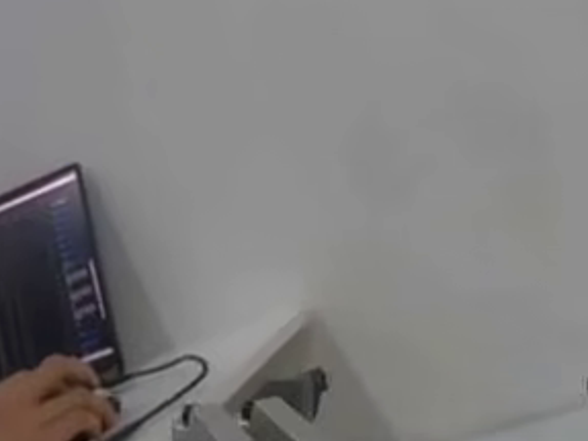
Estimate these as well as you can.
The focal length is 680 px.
Where along the depth axis is pixel (367, 411), counting from the camera? Answer in inches. Leave out the unit. -> 30
Determine whether pixel (476, 101) or pixel (101, 122) is closer to the camera. -> pixel (476, 101)
Estimate the distance between the camera and pixel (451, 64). Answer in inches. Leave out the unit. -> 26
Let me know how far beyond pixel (437, 189) pixel (87, 286) sits along the viewing direction. Answer in inches. Leave out the unit. -> 5
Need depth of pixel (19, 267) from the camera. Answer in inches. Leave out the unit. -> 34
how far apart pixel (476, 101) and pixel (87, 286)
Answer in inches. Leave out the unit. -> 19
Not the pixel distance, the real one: how far is pixel (367, 411) from pixel (19, 267)? Answer in inches. Leave out the unit. -> 17
